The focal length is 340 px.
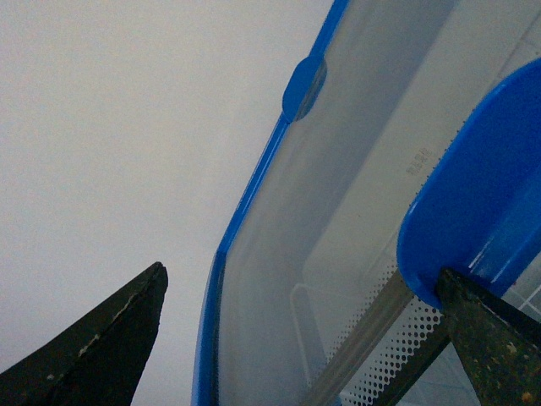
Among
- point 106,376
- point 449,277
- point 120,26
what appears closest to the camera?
point 106,376

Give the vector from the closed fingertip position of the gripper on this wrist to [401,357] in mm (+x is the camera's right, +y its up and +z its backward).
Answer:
(34, -28, -9)

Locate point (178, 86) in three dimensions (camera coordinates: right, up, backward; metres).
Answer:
(-0.119, 0.157, -0.436)

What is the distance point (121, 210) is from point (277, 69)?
300 millimetres

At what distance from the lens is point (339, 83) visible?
33.9 cm

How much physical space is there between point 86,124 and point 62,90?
0.048 metres

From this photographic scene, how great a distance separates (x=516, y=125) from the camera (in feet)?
0.288

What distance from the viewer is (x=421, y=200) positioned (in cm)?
9.2

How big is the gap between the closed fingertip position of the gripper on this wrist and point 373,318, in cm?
4.7

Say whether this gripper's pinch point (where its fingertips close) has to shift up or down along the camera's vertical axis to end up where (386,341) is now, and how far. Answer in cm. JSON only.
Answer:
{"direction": "down", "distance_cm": 2.6}

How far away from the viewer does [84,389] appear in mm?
64

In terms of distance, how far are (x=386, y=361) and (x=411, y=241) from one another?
1.94 inches

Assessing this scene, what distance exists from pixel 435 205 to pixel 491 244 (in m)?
0.020

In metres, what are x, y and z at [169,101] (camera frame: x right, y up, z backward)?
(-0.133, 0.140, -0.442)

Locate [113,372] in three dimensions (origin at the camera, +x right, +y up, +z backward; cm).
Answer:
(-3.4, -3.6, -7.3)

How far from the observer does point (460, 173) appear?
3.57 inches

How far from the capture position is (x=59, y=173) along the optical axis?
0.471m

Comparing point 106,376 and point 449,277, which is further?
point 449,277

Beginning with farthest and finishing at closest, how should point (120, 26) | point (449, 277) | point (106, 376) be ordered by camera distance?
point (120, 26)
point (449, 277)
point (106, 376)

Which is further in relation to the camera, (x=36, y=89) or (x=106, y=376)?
(x=36, y=89)

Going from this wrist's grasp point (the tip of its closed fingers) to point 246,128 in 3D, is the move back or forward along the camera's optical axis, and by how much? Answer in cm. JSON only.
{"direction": "forward", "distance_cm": 35.4}

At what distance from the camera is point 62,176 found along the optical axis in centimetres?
47.3

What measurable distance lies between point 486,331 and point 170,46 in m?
0.446

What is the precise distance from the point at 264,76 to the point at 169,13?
0.440 ft

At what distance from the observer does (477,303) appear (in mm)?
82

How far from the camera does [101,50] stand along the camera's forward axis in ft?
1.361
